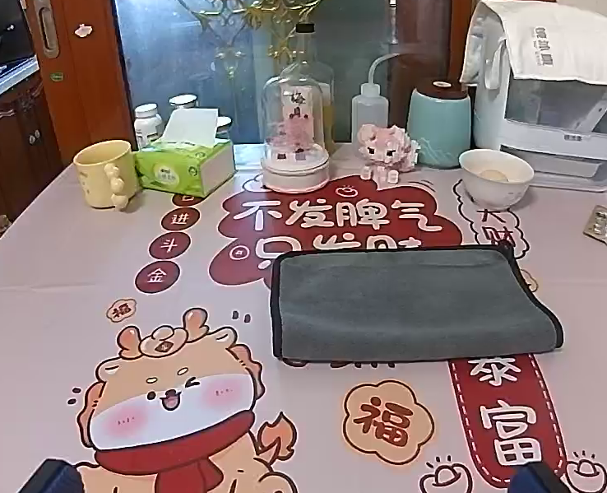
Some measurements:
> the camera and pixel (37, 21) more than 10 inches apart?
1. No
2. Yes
2
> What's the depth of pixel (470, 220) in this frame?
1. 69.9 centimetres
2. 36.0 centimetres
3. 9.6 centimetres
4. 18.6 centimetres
1
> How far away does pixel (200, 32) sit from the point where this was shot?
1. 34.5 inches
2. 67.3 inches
1
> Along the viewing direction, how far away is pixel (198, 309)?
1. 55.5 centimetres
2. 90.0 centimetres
1
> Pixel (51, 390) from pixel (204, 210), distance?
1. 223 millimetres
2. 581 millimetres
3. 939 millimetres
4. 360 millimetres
4
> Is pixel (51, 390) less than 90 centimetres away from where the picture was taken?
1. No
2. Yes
2
